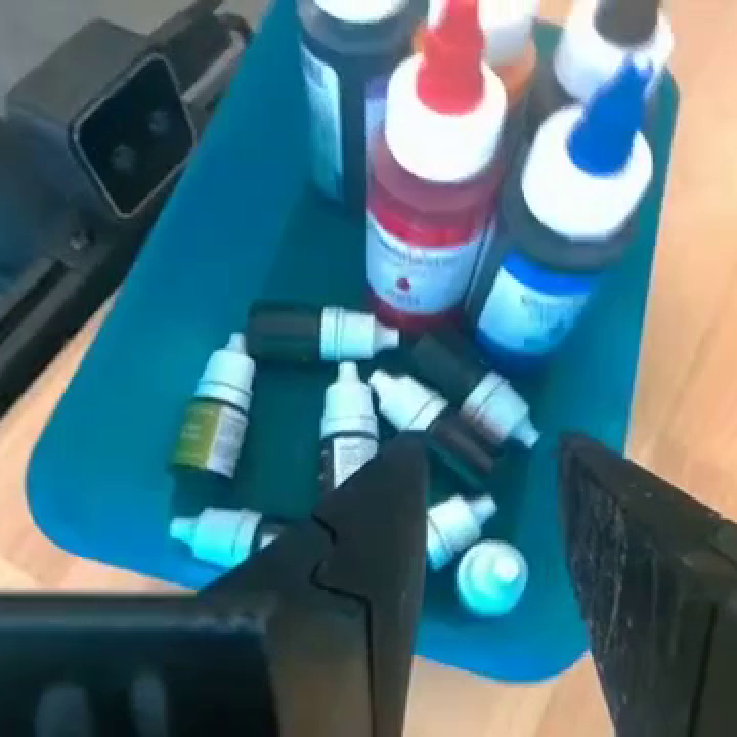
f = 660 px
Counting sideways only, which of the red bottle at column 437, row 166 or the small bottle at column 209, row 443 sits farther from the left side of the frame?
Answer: The red bottle.
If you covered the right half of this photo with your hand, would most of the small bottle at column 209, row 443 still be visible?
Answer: Yes.
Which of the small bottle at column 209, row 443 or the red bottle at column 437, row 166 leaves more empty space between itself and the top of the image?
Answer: The small bottle.
